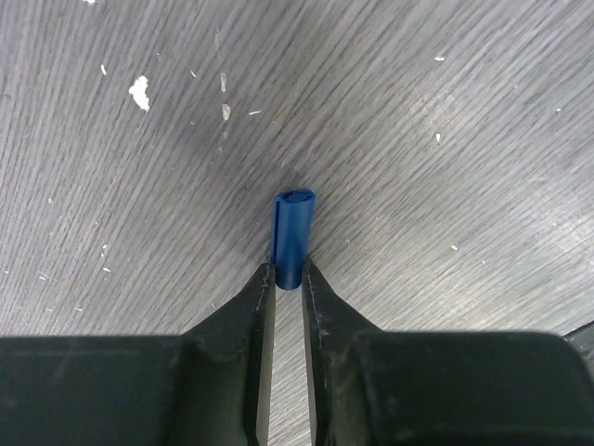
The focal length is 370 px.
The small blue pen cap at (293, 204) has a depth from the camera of 122 millimeters.
